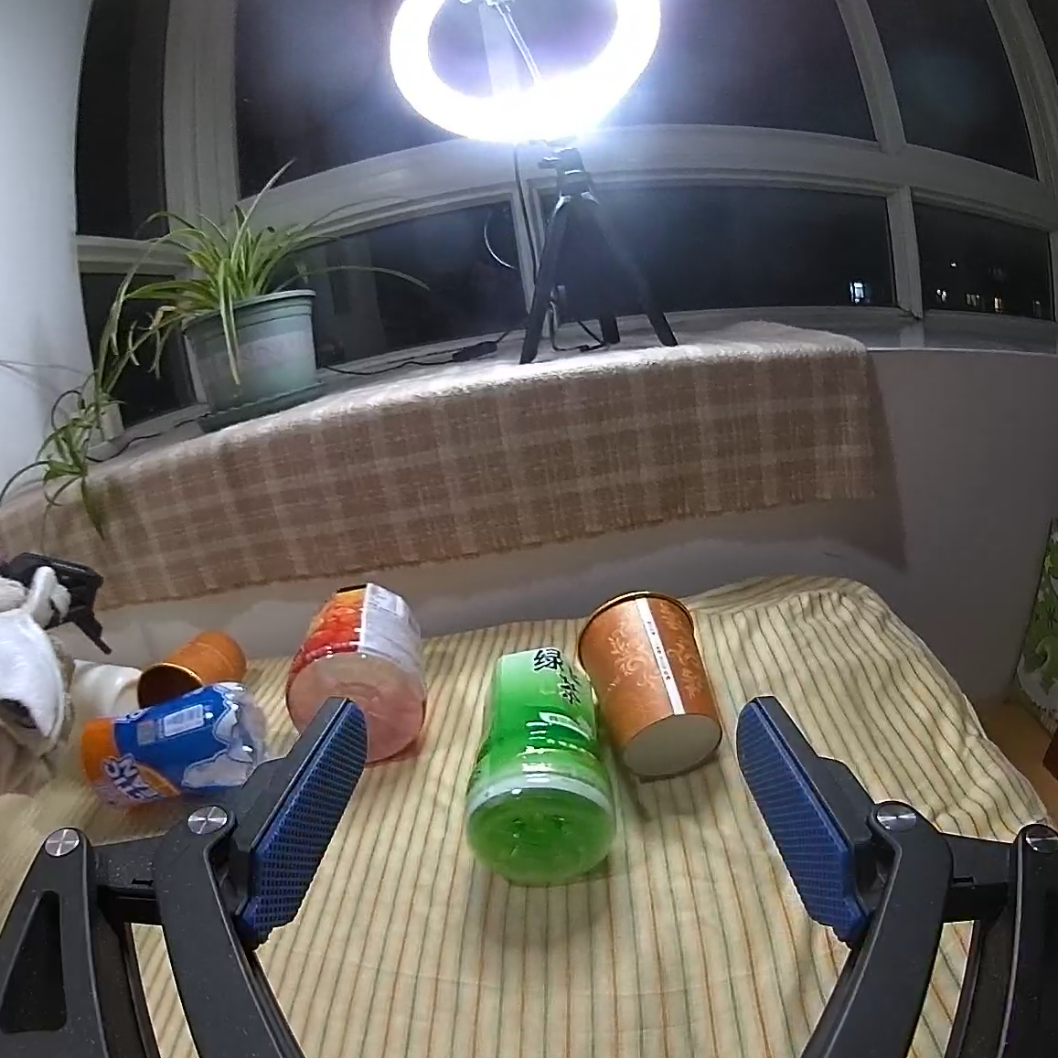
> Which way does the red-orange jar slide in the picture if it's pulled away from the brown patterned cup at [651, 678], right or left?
left
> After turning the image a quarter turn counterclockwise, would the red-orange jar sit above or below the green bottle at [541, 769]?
below
